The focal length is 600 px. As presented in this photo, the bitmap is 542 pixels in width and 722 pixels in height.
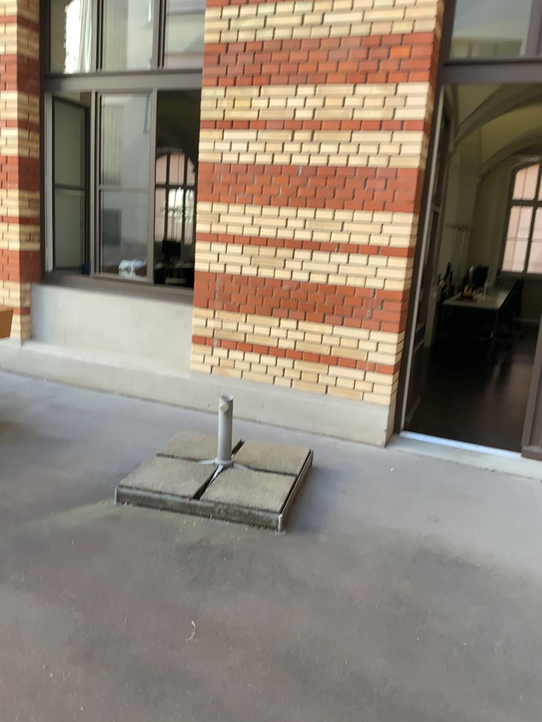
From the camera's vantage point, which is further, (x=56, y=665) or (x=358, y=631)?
(x=358, y=631)

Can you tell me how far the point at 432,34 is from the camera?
364 centimetres

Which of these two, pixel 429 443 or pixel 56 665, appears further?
pixel 429 443

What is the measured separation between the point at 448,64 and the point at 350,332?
1.78 m

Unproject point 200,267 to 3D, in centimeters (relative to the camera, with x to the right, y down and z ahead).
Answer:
(-53, -67, 445)

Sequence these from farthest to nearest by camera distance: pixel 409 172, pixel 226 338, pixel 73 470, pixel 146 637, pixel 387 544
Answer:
1. pixel 226 338
2. pixel 409 172
3. pixel 73 470
4. pixel 387 544
5. pixel 146 637

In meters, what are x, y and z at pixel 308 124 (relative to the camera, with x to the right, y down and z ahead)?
(0.23, -1.55, 3.96)

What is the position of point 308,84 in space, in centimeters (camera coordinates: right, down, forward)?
(23, -179, 392)

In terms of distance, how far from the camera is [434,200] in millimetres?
4074

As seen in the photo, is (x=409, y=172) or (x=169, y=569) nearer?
(x=169, y=569)

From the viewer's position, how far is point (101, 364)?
4988mm

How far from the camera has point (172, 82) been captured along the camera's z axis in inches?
181

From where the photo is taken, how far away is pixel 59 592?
2.29 meters

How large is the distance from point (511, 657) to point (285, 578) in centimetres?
88

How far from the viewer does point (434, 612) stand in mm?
2324

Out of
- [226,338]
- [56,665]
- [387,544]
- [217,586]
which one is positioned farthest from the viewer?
[226,338]

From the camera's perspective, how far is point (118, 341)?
498 cm

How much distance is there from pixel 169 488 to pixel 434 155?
2.70 m

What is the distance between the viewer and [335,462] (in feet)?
12.3

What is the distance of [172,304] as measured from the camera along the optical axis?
15.8ft

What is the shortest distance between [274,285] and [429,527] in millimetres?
2003

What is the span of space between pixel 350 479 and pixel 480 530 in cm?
79

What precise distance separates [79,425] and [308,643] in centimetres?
249
